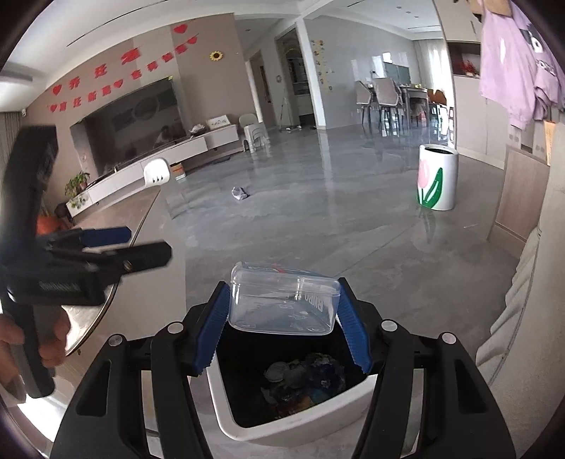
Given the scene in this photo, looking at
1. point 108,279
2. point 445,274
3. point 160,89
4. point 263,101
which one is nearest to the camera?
point 108,279

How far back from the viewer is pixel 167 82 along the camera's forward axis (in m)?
2.019

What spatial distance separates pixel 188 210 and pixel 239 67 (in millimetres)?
2398

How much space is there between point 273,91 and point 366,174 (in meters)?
3.712

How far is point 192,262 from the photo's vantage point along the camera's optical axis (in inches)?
37.52

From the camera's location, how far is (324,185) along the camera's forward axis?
4.612 feet

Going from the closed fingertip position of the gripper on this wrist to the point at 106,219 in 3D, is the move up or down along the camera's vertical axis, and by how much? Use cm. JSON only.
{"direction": "up", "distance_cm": 7.6}

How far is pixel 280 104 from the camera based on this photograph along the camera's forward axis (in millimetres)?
4028

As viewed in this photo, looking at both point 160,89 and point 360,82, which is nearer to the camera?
point 160,89

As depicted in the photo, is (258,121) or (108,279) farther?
(258,121)

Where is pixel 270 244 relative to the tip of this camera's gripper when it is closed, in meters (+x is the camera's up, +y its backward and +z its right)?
(-0.015, -0.844, -0.054)

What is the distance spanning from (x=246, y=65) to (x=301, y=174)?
223.4cm

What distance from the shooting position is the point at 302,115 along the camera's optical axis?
4.140 meters

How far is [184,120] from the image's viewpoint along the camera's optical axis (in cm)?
237.6

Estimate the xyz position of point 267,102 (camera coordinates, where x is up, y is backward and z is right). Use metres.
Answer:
(2.845, -4.154, -0.321)

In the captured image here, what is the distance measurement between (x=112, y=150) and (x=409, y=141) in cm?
381.8

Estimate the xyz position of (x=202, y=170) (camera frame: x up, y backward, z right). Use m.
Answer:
(0.797, -2.559, -1.009)

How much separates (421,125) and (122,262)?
4383 mm

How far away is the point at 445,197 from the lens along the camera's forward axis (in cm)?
85.4

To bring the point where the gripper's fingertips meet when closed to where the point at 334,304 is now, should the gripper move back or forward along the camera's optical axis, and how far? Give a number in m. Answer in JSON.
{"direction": "back", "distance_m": 0.024}

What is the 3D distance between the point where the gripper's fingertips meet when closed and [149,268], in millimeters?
99

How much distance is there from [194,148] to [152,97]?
978mm

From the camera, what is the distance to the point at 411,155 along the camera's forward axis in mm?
1727

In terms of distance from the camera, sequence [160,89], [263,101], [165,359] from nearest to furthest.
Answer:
[165,359], [160,89], [263,101]

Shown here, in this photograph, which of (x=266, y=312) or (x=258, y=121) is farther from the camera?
(x=258, y=121)

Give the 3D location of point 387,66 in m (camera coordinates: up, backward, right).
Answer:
(3.553, -3.208, 2.256)

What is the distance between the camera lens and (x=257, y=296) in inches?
4.14
